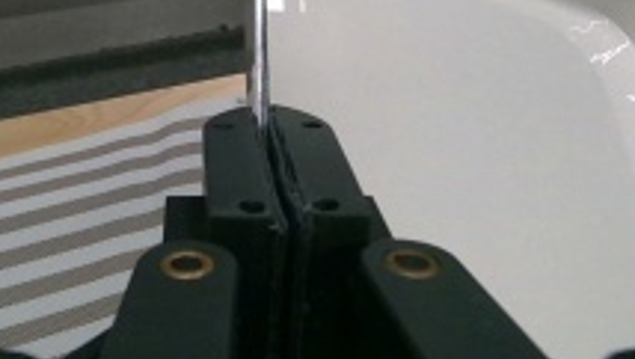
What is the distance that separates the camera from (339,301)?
0.270 ft

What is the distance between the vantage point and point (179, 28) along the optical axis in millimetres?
1548

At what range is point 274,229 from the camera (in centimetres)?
8.1

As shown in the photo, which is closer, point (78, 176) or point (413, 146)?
point (413, 146)

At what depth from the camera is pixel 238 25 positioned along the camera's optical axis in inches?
63.64

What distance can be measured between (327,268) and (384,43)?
138 millimetres

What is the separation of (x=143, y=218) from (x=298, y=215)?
28.9cm

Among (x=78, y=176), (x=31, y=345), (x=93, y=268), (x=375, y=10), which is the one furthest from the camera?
(x=78, y=176)

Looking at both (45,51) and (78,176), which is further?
(45,51)

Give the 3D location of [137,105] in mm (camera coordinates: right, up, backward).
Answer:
(-127, 52, -440)

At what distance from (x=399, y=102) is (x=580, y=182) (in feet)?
0.214

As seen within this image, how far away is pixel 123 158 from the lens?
15.30 inches

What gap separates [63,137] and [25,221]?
0.282 ft

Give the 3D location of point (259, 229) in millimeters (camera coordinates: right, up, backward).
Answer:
(-7, -6, -80)

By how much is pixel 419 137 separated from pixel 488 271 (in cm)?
4.1

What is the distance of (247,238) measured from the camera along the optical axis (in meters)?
0.080

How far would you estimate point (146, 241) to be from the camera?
346 mm

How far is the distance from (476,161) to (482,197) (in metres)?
0.012

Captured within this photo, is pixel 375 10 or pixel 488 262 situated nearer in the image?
pixel 488 262

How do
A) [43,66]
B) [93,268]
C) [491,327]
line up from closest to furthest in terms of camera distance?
[491,327], [93,268], [43,66]

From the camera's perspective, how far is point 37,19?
145.0 cm

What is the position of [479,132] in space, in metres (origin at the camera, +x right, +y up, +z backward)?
(0.048, 0.015, -0.209)

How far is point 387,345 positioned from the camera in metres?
0.068
